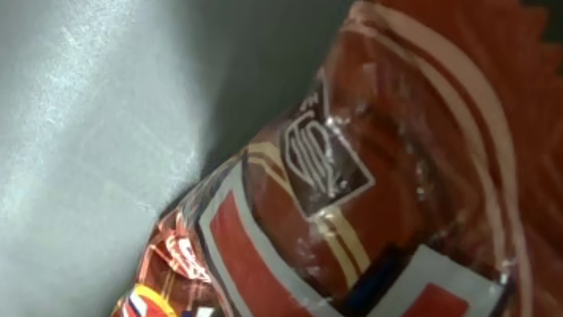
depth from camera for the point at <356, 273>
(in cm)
6.8cm

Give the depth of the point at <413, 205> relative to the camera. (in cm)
6.6cm

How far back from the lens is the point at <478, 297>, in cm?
6.6cm

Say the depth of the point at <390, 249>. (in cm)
6.7cm

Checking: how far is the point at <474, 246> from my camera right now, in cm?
6.6cm

